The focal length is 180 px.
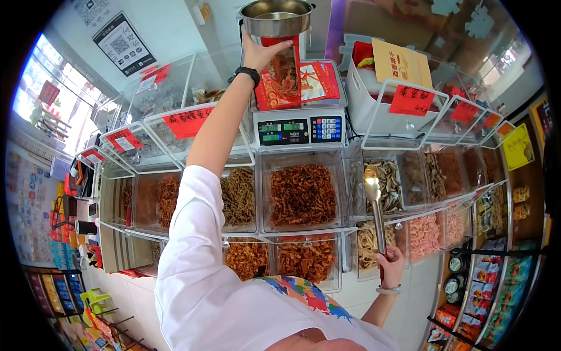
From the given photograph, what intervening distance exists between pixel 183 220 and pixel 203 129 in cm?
16.1

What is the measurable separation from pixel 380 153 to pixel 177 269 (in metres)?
0.86

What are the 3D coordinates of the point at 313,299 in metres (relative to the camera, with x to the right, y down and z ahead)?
(0.062, 0.256, 0.295)

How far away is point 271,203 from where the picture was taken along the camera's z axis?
678mm

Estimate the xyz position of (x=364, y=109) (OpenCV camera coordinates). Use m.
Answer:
(0.266, -0.201, 0.516)

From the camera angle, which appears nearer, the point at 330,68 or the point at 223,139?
the point at 223,139

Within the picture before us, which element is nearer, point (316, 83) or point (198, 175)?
point (198, 175)

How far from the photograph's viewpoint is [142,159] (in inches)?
26.81

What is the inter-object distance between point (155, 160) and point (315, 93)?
0.74m

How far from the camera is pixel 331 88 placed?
1.866ft

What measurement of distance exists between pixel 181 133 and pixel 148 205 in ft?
1.71

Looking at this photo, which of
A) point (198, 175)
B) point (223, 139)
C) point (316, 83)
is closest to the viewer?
point (198, 175)

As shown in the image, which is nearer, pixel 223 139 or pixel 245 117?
pixel 223 139

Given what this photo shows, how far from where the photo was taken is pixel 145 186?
75.2cm

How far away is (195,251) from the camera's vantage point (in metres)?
0.20

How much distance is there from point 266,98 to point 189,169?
1.312 feet

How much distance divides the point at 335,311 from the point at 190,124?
1.800 ft

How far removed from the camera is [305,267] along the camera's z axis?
2.401 ft

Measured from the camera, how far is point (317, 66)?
589 millimetres

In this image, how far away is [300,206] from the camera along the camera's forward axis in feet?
2.28

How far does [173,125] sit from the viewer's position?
16.15 inches

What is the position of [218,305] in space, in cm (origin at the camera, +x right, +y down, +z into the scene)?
(-7.5, 15.8, 16.1)

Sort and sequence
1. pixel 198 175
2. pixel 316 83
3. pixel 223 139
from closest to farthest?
pixel 198 175 < pixel 223 139 < pixel 316 83
